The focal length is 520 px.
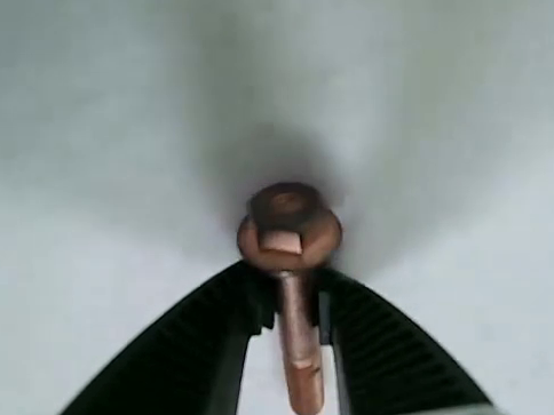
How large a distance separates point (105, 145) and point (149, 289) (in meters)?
0.044

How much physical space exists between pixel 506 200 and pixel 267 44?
69 millimetres

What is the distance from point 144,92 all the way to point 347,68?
45mm

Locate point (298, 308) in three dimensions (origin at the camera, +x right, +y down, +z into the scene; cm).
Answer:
(0.5, 2.4, 12.4)

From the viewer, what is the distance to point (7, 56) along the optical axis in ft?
0.374

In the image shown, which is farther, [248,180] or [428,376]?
[248,180]

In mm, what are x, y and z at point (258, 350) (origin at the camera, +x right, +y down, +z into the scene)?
(-6, 43, 157)

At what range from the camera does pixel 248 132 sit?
0.121m

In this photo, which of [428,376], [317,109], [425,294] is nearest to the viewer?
[428,376]

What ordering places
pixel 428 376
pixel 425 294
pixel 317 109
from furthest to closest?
pixel 425 294
pixel 317 109
pixel 428 376

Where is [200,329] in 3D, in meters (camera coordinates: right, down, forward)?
(-0.015, 0.024, 0.105)

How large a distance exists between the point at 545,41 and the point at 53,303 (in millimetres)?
146

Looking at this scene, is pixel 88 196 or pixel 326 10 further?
pixel 88 196

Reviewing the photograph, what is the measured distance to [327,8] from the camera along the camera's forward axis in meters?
0.102

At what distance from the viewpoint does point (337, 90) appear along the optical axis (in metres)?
0.112

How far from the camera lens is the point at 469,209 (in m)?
0.128

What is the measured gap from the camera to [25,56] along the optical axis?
0.372ft

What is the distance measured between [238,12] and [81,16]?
0.103ft

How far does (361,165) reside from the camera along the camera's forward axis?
0.398ft

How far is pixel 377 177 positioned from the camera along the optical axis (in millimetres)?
122

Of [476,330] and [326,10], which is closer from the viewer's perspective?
[326,10]

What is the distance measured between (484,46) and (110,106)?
0.082 metres

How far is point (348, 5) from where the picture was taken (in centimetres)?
10.1
